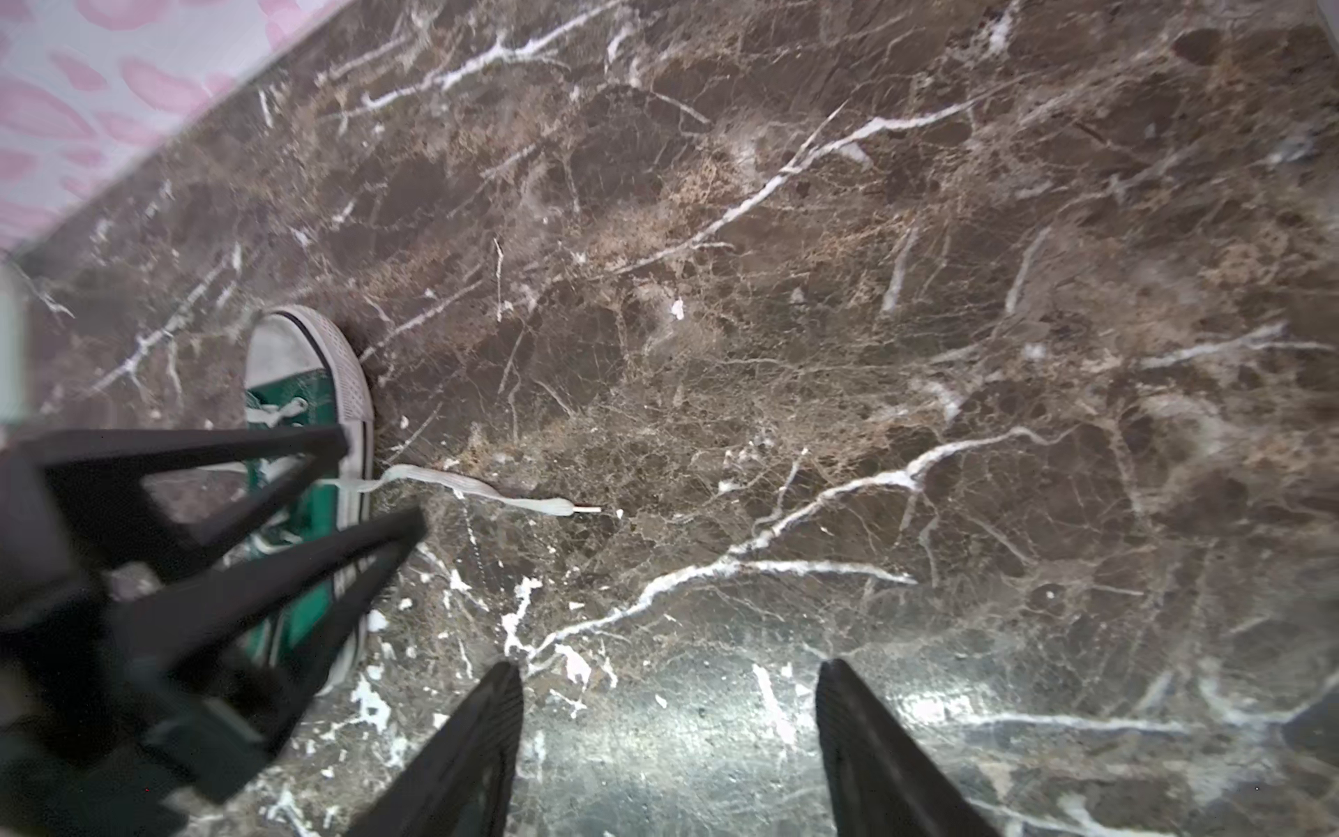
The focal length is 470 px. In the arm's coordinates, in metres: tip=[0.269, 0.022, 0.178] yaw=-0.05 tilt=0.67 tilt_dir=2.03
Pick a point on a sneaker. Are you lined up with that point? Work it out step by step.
Sneaker: at (304, 381)
Spot straight below the gripper: (776, 554)
Error right in the image: about -0.316 m
Error up in the image: about 0.100 m
Image right, in the arm's axes = (cos(yaw), sin(yaw)) = (cos(-0.05), sin(-0.05)) = (0.999, -0.050)
Image up, in the arm's axes = (-sin(yaw), cos(yaw)) = (0.050, 0.999)
Move = error right * image right + error up * image up = -0.316 * (0.999, -0.050) + 0.100 * (0.050, 0.999) = (-0.311, 0.116) m
New position = tip + move = (0.269, 0.022) + (-0.311, 0.116) = (-0.042, 0.138) m
Distance to move = sqrt((-0.311)^2 + 0.116^2) = 0.332 m
Lined up (within 0.02 m)? 0.332 >= 0.02, so no
